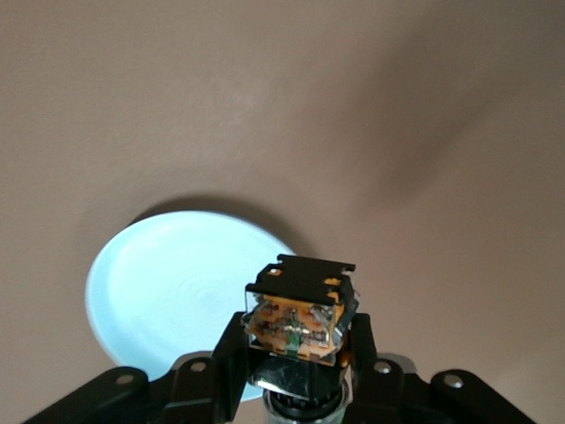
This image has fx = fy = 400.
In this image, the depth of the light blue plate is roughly 12 in.
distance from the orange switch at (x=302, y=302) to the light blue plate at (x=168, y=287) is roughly 9 in
